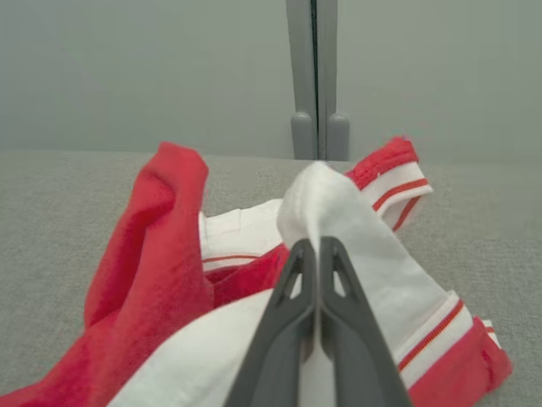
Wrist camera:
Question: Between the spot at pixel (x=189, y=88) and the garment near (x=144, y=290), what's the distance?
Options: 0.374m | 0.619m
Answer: 0.619m

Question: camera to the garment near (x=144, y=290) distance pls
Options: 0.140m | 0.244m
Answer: 0.140m

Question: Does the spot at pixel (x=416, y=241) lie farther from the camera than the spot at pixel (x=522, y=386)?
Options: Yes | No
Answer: Yes

